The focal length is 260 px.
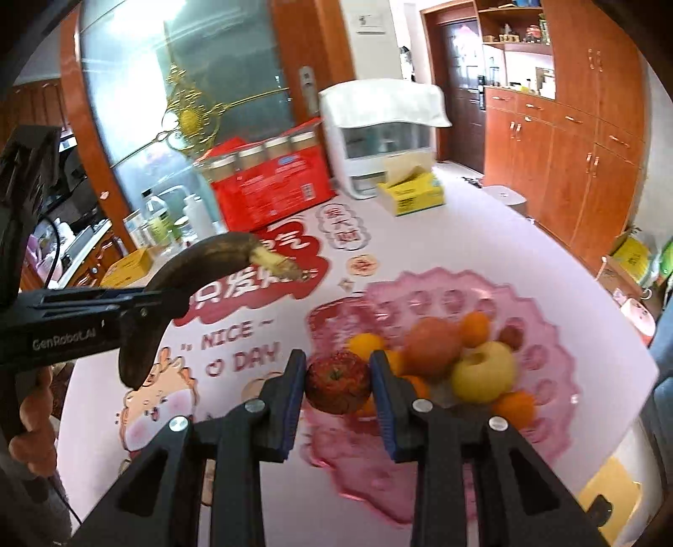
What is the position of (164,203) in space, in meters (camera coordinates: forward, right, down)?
(0.580, -0.490, -0.246)

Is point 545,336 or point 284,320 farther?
point 284,320

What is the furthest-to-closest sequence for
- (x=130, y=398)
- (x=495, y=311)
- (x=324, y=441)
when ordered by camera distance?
1. (x=130, y=398)
2. (x=495, y=311)
3. (x=324, y=441)

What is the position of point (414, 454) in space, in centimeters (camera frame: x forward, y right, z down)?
(6.5, 2.4, 5.1)

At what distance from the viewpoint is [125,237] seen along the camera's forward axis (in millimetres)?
619

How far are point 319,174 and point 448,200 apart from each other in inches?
12.80

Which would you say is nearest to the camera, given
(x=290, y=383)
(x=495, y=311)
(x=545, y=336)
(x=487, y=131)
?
(x=290, y=383)

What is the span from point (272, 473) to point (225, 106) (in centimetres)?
80.8

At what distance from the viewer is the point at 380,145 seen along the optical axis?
1.749ft

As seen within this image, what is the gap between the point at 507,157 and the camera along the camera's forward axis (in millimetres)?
1515

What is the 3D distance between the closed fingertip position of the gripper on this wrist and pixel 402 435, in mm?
64

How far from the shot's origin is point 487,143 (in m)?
1.647

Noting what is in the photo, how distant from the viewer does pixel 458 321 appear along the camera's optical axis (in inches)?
11.22

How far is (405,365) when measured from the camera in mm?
248

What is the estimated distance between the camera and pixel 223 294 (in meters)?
0.442

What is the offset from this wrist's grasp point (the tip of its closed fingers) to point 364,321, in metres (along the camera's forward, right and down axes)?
(0.156, 0.030, -0.001)

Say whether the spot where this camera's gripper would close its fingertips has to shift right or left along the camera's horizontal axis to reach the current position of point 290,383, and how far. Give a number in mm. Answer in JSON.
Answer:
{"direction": "left", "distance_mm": 19}

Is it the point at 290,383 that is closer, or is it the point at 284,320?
the point at 290,383

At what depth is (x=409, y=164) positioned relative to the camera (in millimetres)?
507

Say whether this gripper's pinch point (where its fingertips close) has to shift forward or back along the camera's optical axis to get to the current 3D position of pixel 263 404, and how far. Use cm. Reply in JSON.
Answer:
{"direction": "back", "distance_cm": 5.0}

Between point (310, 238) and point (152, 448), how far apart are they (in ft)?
1.637

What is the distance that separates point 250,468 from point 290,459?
221 mm

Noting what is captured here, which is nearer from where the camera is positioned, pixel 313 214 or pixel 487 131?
pixel 313 214

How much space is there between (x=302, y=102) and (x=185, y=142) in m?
0.354

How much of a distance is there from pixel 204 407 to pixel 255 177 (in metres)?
0.475

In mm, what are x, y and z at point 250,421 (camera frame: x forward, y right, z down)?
(70, -27, 42)

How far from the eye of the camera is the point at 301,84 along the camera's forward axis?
0.537 meters
